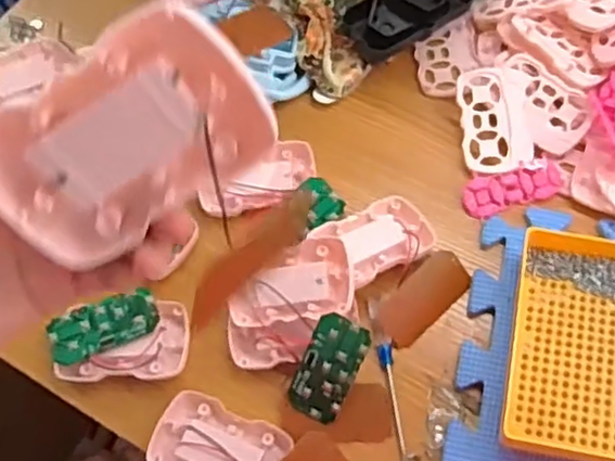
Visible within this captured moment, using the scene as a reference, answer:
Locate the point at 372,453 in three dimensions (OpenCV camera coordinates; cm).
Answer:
(4.3, 14.9, 46.2)

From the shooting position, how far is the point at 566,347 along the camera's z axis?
464 mm

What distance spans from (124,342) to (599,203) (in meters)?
0.360

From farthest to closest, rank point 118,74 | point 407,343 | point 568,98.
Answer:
point 568,98
point 407,343
point 118,74

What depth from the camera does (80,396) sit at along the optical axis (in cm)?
50.7

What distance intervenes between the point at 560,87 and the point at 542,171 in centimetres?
7.5

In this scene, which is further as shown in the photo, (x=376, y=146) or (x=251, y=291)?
(x=376, y=146)

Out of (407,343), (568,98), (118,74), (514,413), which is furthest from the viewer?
(568,98)

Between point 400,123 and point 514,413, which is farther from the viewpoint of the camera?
point 400,123

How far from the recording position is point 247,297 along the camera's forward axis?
0.487 m

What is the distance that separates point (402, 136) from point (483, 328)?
17.6 cm

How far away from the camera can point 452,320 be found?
496 millimetres

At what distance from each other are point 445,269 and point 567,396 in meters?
0.122

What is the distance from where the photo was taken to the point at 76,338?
19.71 inches

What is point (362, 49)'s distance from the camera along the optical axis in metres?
0.574

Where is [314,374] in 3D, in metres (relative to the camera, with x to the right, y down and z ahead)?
(0.005, 0.095, 0.463)

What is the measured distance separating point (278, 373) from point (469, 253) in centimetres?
16.6

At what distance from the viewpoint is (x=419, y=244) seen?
0.506m

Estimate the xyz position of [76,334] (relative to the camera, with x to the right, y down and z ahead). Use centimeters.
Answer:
(-15.7, 7.2, 50.3)

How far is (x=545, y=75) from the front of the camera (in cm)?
55.4

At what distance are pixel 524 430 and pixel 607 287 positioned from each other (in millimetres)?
118

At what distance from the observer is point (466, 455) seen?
1.459ft

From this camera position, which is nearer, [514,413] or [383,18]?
[514,413]
